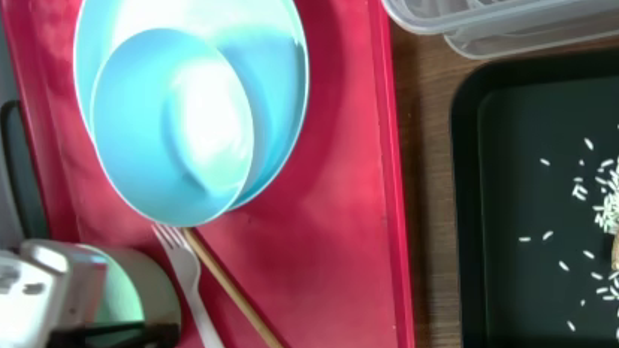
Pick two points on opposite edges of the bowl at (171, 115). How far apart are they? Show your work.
True span ≈ 12.2 cm
Opposite edges: (141, 34), (204, 223)
Span in pixels = √((204 − 141)² + (223 − 34)²) = 199 px
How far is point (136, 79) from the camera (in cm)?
31.6
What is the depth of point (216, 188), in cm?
34.2
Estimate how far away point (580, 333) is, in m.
0.287
